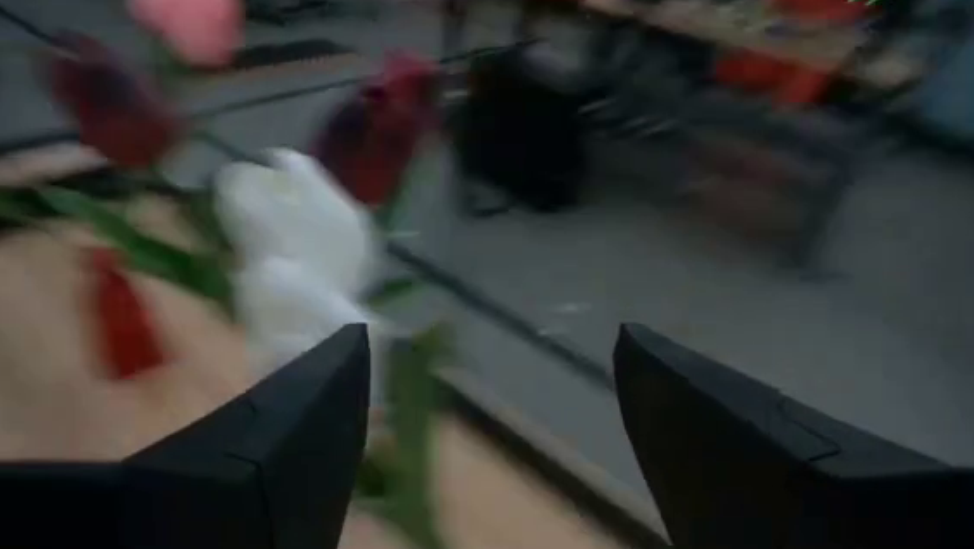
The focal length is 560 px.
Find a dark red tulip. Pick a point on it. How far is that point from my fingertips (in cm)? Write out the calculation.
Where the fingertips would meet: at (498, 346), depth ≈ 10.9 cm
Dark red tulip: at (111, 99), depth ≈ 18.8 cm
Forward = object depth - fingertip depth = 18.8 - 10.9 = 7.9 cm
Right of the fingertips ≈ -12.3 cm
Down from the fingertips ≈ -6.9 cm
Distance = √(forward² + right² + down²) = √(7.9² + (-12.3)² + (-6.9)²) = 16.2 cm
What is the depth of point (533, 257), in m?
2.250
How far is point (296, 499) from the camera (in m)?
0.068
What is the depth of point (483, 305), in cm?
197.6
